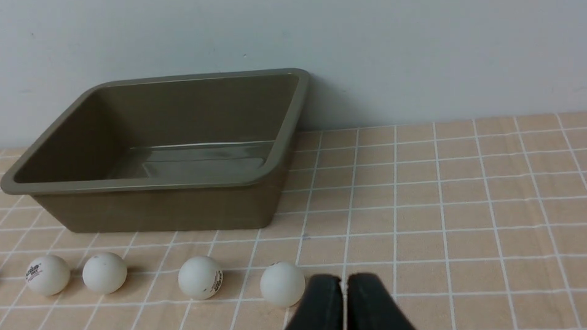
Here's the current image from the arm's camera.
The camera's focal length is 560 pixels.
Operator: Can you tell me which is farther away, the spot at (15, 49) or the spot at (520, 280)? Answer in a sentence.
Robot: Between the spot at (15, 49) and the spot at (520, 280), the more distant from the lens is the spot at (15, 49).
Operator: Which one's further back, the spot at (421, 125) or the spot at (357, 327)? Answer in a sentence.
Robot: Comparing the spot at (421, 125) with the spot at (357, 327), the object at greater depth is the spot at (421, 125).
Operator: Check which of the spot at (348, 27) and the spot at (78, 187) is farther from the camera. Answer in a sentence.
Robot: Of the spot at (348, 27) and the spot at (78, 187), the one sitting further away is the spot at (348, 27).
Operator: Is the camera more than 120 centimetres away from the spot at (514, 136)? Answer yes or no.
Robot: no
